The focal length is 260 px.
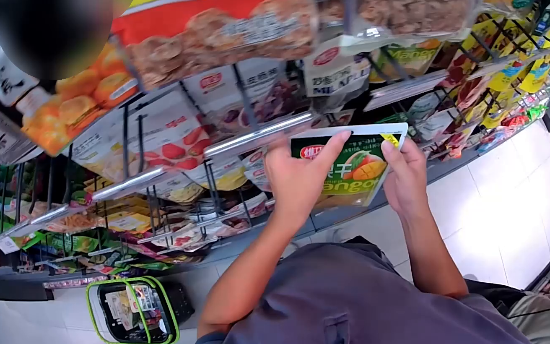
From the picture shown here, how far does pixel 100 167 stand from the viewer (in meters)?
0.45

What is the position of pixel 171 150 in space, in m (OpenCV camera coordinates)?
(-0.177, -0.032, 0.416)

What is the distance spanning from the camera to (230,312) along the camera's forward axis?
0.34 metres

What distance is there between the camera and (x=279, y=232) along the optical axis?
0.33 meters

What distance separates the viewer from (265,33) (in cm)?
16.0

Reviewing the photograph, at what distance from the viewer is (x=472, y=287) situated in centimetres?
80.1

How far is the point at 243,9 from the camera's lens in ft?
0.45

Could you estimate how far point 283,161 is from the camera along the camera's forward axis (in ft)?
1.02

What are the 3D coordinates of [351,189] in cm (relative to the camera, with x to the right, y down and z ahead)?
(12.4, 3.0, 40.7)

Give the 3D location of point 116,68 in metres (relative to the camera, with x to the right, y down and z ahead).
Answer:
(-0.128, -0.077, 0.164)

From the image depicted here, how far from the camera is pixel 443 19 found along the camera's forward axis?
164 mm

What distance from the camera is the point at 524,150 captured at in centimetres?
133.4

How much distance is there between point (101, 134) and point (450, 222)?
1.94m

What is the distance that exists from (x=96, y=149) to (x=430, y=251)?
0.61 meters
